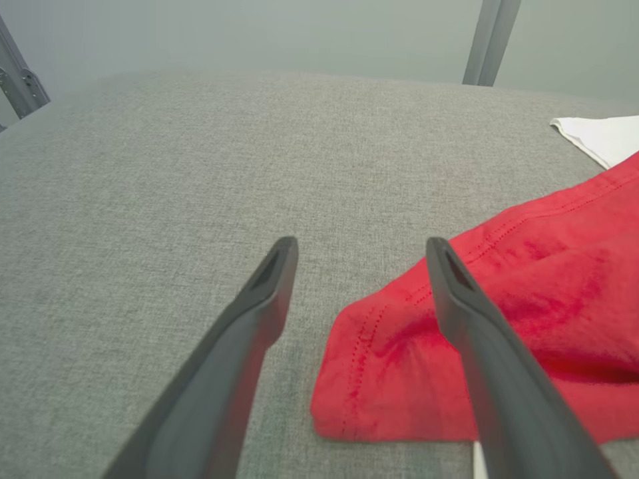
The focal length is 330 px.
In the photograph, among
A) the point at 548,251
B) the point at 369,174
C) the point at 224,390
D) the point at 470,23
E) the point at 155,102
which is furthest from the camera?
the point at 470,23

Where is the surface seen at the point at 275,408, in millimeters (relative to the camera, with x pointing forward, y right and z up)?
(131, -17, -67)

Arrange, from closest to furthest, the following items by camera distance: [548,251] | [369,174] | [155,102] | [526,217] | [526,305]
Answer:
[526,305], [548,251], [526,217], [369,174], [155,102]

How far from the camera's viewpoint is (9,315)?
6.43 inches

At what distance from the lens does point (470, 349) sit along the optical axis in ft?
0.233

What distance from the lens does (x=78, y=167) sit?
24.2cm

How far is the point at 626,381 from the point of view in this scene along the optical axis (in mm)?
114

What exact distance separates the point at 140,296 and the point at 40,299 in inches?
1.98

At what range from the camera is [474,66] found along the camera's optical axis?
1.971ft

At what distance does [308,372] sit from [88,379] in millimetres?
92

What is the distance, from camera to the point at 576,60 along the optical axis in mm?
563

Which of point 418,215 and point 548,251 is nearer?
point 548,251

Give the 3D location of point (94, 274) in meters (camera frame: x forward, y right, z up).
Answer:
(0.175, -0.115, -0.018)

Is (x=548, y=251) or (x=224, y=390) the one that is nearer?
(x=224, y=390)

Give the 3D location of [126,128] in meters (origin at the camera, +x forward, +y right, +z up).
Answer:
(0.277, -0.159, 0.092)

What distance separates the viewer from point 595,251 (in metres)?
0.130

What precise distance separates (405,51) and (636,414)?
65.7 centimetres

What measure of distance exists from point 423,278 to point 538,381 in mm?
98

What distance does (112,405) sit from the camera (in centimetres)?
13.6

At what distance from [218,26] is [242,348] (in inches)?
28.60

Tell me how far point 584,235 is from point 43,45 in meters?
1.015

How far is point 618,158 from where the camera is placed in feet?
0.725

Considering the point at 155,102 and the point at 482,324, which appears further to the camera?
the point at 155,102
